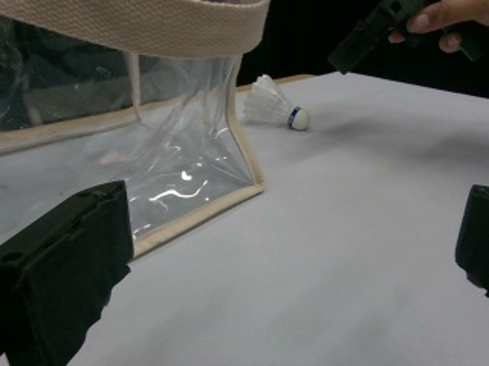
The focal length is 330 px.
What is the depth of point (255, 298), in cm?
18.4
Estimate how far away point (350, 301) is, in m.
0.185
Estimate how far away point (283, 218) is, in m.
0.251
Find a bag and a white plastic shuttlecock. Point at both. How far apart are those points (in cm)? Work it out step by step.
Bag: pixel (106, 128), depth ≈ 40.5 cm
White plastic shuttlecock: pixel (271, 109), depth ≈ 42.0 cm
Offset across the image ≈ 20.4 cm
Depth offset = 42.0 - 40.5 = 1.5 cm
Straight-line distance = √(offset across the image² + depth offset²) = √(20.4² + 1.5²) = 20.5 cm
